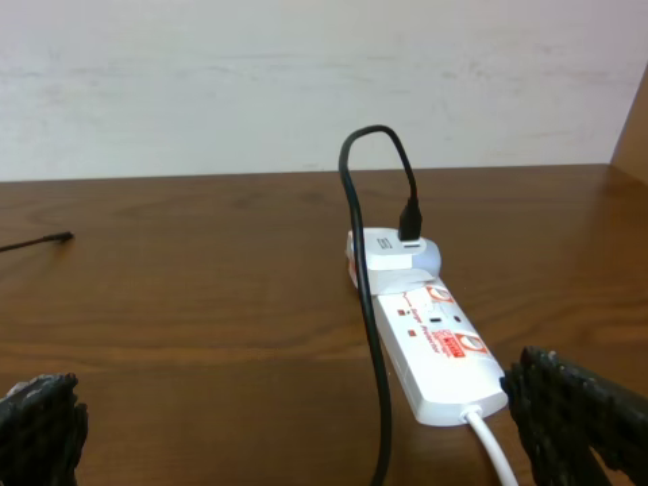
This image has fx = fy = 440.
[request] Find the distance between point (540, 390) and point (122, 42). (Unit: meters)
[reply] Looks like 0.561 m.
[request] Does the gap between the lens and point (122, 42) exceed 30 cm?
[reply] yes
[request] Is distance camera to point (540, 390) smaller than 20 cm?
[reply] yes
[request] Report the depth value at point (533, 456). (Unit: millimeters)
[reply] 89 mm.
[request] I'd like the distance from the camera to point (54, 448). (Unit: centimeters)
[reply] Roughly 8.1 cm from the viewpoint.
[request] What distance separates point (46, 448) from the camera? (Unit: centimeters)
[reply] Somewhere near 7.8 cm.
